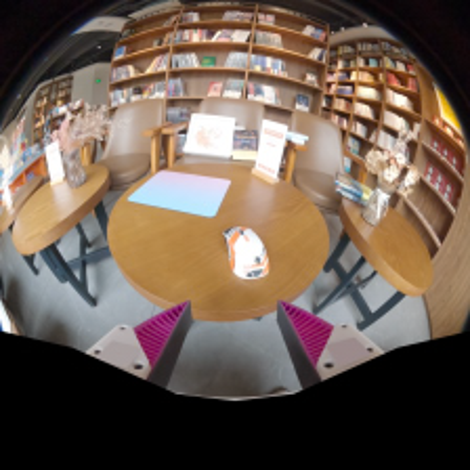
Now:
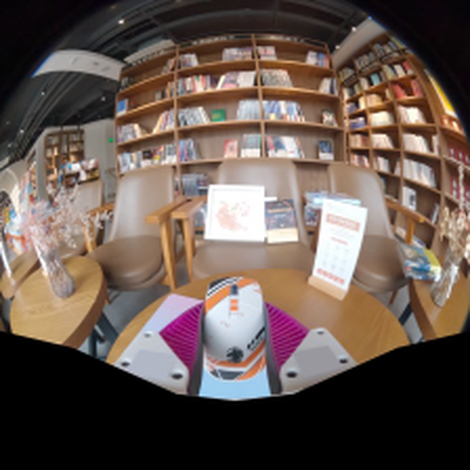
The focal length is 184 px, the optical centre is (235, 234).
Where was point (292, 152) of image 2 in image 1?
[270, 99]
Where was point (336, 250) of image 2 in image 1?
[269, 150]
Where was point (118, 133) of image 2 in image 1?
[113, 73]
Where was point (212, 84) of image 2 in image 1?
[208, 37]
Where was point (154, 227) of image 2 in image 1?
[143, 144]
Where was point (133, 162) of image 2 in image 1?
[123, 97]
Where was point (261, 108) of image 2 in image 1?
[248, 60]
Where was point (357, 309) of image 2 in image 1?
[283, 190]
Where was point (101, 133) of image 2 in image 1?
[90, 76]
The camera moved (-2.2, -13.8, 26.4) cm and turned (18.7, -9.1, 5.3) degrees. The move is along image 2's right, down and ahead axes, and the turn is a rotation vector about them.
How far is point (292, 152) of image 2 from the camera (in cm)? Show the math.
Match in image 1: (270, 99)
Lens distortion: too large to triangulate
Estimated depth ≈ 159.0 cm
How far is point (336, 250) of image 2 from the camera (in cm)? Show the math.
Match in image 1: (269, 150)
Lens distortion: too large to triangulate
Estimated depth ≈ 35.1 cm
